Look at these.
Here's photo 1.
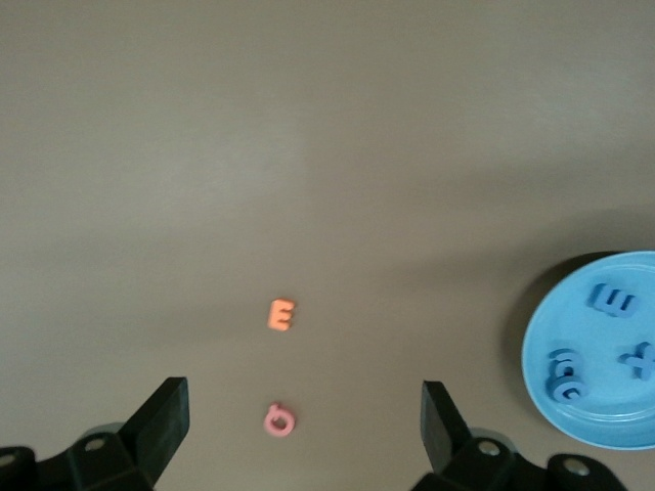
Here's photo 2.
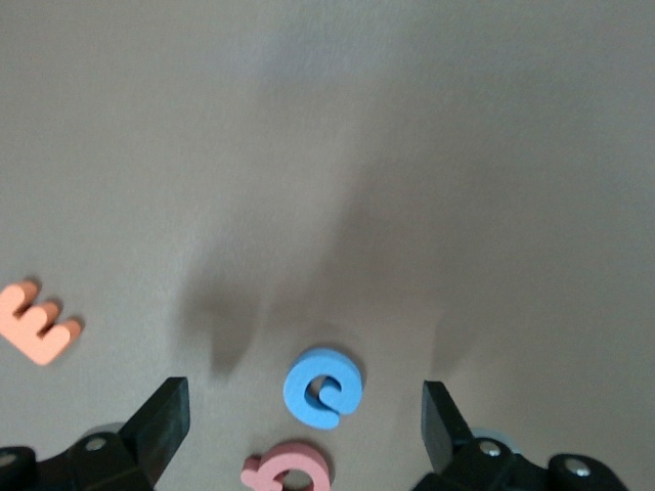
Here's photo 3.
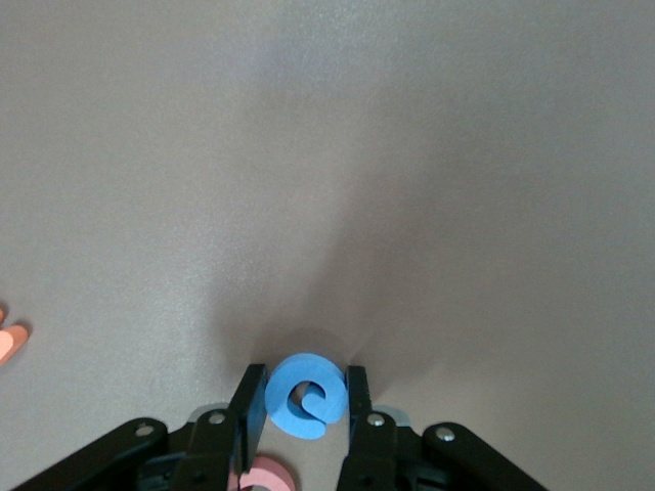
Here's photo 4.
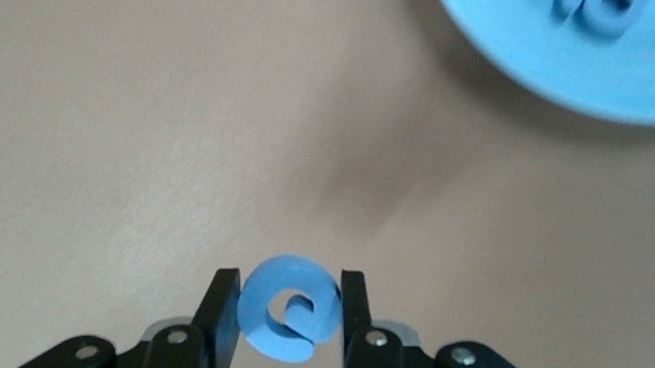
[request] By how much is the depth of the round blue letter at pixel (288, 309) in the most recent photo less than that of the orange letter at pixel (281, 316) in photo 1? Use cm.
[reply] 26.3cm
